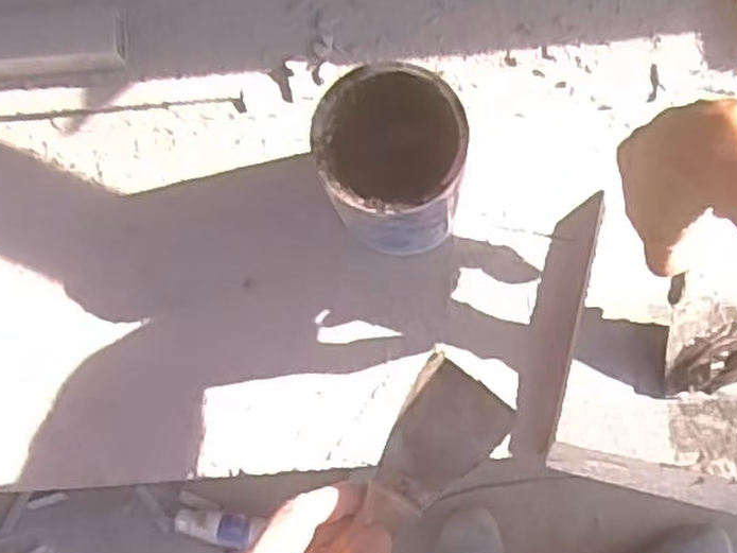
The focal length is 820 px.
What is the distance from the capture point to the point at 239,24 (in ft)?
2.264

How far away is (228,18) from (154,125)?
0.107 metres

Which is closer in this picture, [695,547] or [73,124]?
[73,124]

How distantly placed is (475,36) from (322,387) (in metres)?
0.306

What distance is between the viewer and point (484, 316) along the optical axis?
622 millimetres

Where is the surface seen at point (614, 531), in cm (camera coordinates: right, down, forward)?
(39.9, 41.3, 127.6)

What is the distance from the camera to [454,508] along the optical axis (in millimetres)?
1312

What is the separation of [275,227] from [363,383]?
0.142m

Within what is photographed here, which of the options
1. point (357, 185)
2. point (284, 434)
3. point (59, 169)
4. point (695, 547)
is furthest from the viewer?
point (695, 547)

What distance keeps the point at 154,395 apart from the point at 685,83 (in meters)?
0.481

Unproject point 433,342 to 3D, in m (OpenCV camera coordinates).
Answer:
(0.050, 0.050, 0.620)

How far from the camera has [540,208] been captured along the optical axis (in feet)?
2.076

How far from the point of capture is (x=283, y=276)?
645mm

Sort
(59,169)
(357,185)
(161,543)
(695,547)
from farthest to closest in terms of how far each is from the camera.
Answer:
(161,543) → (695,547) → (59,169) → (357,185)

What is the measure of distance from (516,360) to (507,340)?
0.017 meters

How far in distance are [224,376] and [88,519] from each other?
2.964 ft

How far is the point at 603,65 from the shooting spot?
0.646m

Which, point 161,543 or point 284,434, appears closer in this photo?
point 284,434

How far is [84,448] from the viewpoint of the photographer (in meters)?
0.633

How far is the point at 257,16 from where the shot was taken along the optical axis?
68.8cm

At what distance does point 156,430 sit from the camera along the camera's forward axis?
2.051 ft

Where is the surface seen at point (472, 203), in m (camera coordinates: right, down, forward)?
(0.082, -0.057, 0.638)

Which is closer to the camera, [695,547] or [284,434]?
[284,434]
